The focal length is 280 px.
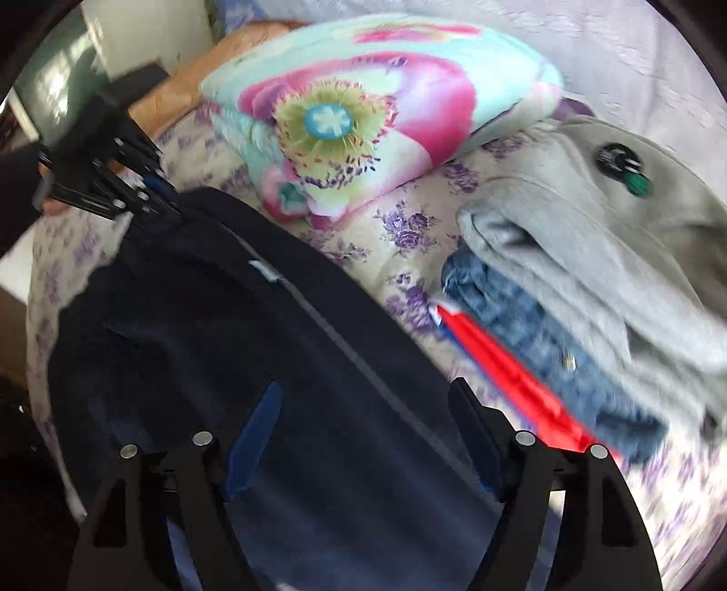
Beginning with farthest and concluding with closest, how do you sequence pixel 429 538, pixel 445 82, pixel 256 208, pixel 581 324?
pixel 256 208 → pixel 445 82 → pixel 429 538 → pixel 581 324

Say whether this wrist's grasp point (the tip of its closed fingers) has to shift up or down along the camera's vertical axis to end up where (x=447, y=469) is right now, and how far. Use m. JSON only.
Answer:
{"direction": "down", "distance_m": 0.070}

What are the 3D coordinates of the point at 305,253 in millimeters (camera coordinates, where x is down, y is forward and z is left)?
(-43, 211, 47)

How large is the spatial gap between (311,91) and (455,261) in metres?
0.163

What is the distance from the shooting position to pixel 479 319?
0.585 ft

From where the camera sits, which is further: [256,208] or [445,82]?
[256,208]

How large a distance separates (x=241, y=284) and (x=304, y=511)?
0.168 m

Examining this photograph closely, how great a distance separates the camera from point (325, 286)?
201 millimetres

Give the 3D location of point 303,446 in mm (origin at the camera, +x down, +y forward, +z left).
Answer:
(88, 161, 40)

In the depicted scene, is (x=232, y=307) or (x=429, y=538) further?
(x=232, y=307)

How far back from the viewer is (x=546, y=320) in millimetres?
141

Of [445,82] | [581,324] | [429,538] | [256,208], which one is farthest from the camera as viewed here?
[256,208]

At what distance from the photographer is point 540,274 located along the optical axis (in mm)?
121

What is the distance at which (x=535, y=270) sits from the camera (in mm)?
123

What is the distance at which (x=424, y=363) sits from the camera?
0.600 ft

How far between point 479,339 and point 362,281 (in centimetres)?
9.9

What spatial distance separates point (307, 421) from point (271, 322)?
0.238 feet

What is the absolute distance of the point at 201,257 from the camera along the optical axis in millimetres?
201

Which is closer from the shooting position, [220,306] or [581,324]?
[581,324]

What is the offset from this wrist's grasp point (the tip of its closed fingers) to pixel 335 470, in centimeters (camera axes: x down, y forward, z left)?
(6.6, 2.7, 2.0)

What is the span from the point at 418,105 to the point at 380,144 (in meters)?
0.052

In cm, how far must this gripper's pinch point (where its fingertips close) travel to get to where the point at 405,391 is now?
5.6

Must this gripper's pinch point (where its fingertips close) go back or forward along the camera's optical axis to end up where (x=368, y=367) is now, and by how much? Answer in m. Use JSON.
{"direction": "forward", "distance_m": 0.053}

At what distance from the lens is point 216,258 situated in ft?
0.661

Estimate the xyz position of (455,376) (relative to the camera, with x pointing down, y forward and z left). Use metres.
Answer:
(0.049, 0.193, -0.065)

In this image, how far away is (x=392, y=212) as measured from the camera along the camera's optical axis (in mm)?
238

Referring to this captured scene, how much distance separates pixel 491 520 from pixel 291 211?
0.292 m
